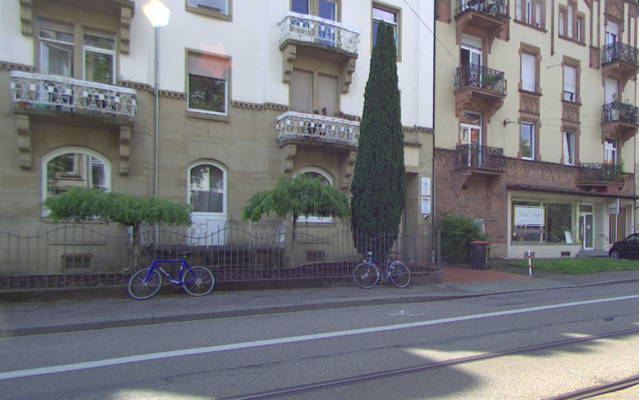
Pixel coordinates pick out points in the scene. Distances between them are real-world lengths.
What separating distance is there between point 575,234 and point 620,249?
267 cm

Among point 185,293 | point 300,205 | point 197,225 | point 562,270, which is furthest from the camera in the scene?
point 562,270

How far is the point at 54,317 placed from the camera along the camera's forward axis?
25.2ft

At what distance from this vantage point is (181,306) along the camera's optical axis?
28.1 feet

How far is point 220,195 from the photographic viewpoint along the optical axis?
1714cm

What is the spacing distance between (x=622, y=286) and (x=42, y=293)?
46.7 feet

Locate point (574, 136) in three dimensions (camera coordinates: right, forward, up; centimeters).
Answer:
(1474, 2547, 358)

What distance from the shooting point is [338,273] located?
39.1 feet

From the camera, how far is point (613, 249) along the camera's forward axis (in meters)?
23.2

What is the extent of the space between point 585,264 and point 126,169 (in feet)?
55.0

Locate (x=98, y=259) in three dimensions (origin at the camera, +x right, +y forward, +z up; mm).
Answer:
(-6728, 14824, -1767)

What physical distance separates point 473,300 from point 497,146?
48.7ft

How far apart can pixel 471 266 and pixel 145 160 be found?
468 inches

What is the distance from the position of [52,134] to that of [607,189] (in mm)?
26636

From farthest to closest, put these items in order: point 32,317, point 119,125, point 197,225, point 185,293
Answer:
point 119,125 > point 197,225 > point 185,293 > point 32,317

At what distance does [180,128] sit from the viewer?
16.5m

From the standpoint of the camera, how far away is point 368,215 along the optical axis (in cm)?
1309

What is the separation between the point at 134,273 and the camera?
38.0ft

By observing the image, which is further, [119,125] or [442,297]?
[119,125]

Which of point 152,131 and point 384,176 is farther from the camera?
point 152,131

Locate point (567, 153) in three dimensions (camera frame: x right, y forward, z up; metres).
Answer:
(14.49, 25.77, 2.64)

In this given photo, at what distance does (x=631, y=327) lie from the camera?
6.71 metres

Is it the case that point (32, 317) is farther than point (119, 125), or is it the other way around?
point (119, 125)
